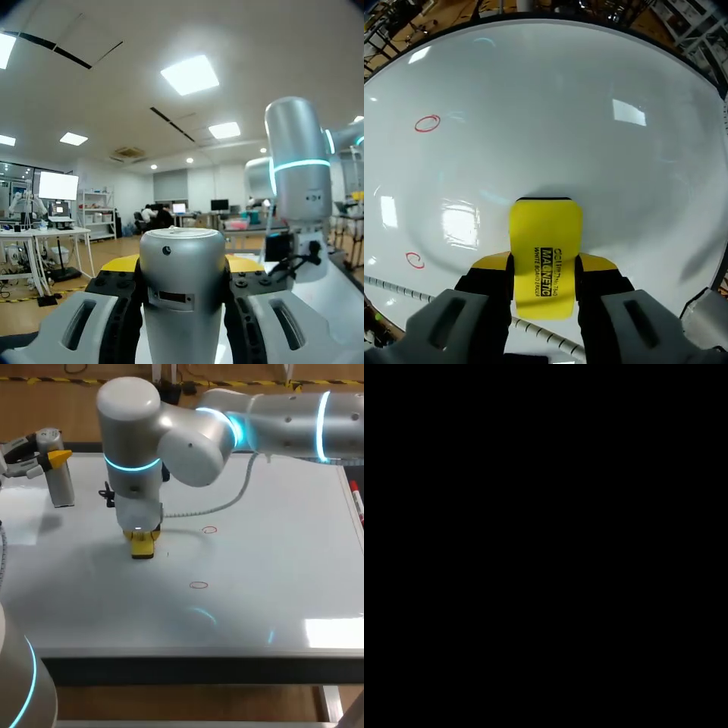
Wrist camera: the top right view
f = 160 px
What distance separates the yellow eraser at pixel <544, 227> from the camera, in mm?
Somewhere near 106 millimetres.
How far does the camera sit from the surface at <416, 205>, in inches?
Roughly 5 inches.
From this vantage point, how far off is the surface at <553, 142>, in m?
0.13 metres.
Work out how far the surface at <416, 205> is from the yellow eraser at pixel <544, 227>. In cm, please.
~14 centimetres
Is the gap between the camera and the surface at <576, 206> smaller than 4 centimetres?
nope
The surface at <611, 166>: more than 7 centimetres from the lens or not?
yep
